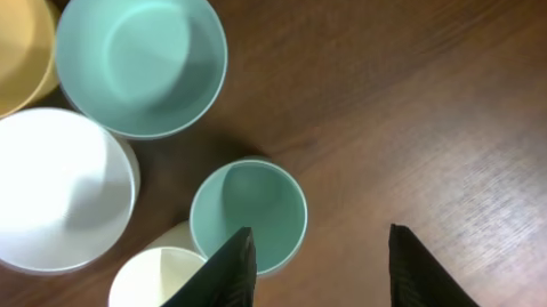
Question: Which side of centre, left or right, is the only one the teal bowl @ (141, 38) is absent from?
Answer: Right

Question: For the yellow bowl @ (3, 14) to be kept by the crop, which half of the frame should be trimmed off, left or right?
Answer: Right

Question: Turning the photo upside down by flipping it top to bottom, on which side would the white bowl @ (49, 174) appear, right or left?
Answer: Left

